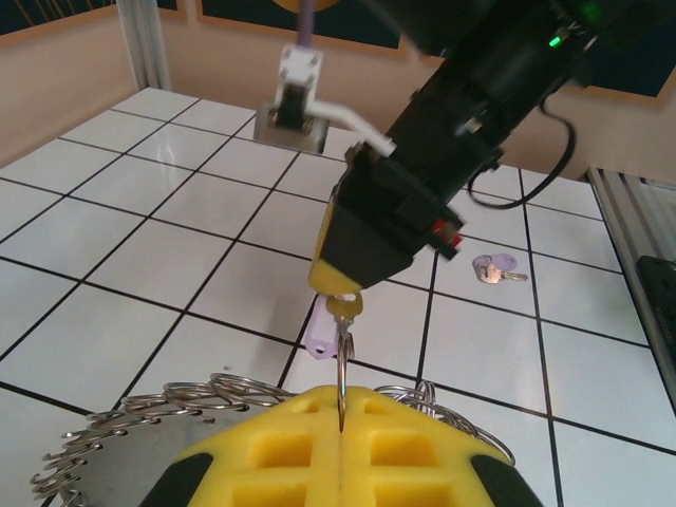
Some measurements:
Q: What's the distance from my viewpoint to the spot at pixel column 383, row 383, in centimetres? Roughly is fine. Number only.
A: 32
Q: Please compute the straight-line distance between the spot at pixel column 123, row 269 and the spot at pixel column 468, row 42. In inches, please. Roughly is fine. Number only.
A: 13
